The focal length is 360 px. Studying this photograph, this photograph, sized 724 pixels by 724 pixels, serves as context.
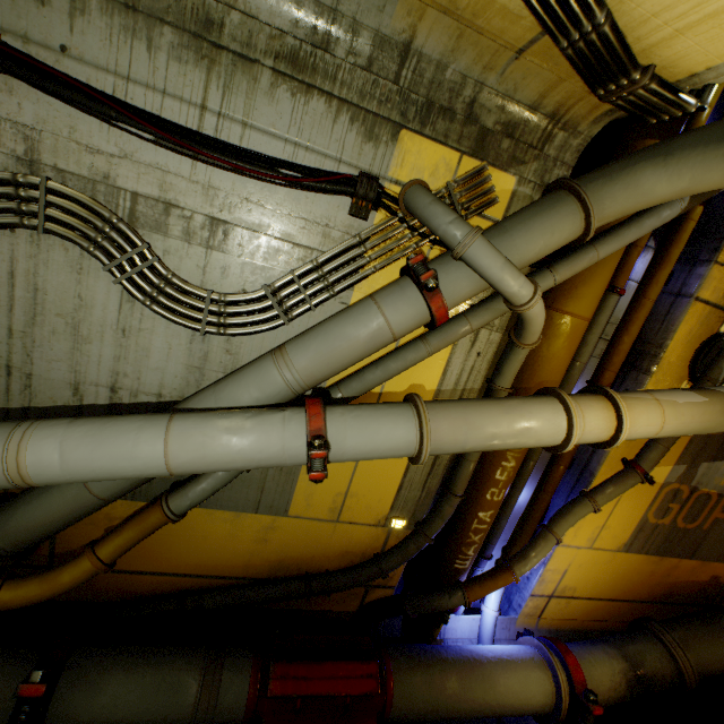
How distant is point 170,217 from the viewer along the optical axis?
10.7 ft

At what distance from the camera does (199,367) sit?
12.3ft

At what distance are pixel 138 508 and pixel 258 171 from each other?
3852 millimetres

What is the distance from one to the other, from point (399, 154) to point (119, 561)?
5506mm

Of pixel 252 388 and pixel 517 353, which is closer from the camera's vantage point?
pixel 252 388

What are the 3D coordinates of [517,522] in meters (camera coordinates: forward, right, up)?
(5.73, 2.46, -2.53)

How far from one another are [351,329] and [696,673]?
23.3 feet

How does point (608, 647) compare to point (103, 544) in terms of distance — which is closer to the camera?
point (103, 544)

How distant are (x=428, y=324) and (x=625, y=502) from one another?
484 centimetres

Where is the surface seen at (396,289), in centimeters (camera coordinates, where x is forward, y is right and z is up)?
(323, 31, 65)

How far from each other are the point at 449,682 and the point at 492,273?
493 cm

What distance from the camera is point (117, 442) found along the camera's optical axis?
2646 millimetres

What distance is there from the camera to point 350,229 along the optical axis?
141 inches

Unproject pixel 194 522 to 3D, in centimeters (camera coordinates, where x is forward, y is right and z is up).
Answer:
(433, -201, -192)

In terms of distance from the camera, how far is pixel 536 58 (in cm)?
297

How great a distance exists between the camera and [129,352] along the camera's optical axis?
11.7ft

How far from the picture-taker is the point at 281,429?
2.88m

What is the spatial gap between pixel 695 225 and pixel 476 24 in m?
4.15

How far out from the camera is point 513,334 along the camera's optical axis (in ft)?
12.8

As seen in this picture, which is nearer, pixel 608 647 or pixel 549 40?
pixel 549 40

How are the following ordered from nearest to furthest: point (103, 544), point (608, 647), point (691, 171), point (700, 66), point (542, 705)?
point (700, 66)
point (691, 171)
point (103, 544)
point (542, 705)
point (608, 647)

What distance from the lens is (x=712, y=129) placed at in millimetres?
2721

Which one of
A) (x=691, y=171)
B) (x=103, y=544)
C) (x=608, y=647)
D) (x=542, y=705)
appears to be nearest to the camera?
(x=691, y=171)
